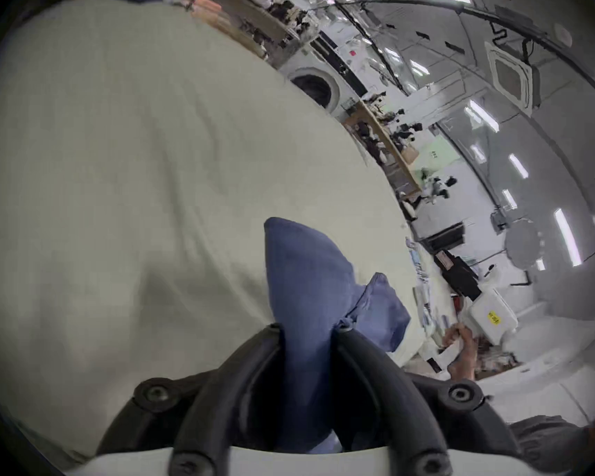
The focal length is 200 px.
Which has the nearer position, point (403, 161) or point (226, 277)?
point (226, 277)

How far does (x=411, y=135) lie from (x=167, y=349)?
16.256 ft

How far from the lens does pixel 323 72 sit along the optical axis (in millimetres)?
1007

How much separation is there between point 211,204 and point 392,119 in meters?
6.028

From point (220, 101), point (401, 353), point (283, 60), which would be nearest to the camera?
point (220, 101)

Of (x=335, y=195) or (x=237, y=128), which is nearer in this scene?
(x=237, y=128)

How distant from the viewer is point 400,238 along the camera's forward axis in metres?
0.841

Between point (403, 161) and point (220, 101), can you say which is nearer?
point (220, 101)

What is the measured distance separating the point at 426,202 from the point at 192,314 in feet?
15.479

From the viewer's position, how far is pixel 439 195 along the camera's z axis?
11.144 ft

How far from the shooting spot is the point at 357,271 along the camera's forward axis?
1.344ft

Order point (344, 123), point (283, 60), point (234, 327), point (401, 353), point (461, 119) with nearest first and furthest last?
1. point (234, 327)
2. point (401, 353)
3. point (283, 60)
4. point (344, 123)
5. point (461, 119)

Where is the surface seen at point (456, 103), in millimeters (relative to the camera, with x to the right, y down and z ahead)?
(5457, -4602, 4181)

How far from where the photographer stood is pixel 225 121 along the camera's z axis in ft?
0.947

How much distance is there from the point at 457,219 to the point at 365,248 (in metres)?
5.199

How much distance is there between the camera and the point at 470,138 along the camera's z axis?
4570 mm

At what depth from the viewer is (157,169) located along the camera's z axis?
0.177 metres

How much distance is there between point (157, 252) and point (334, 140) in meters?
0.742

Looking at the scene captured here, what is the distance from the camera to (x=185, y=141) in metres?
0.217

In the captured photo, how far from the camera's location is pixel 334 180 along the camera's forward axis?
525mm

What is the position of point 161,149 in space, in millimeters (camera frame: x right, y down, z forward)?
(-165, -103, 186)

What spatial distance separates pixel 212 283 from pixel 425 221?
17.766ft

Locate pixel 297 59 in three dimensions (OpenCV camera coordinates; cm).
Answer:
(-1.3, -113.8, 91.5)
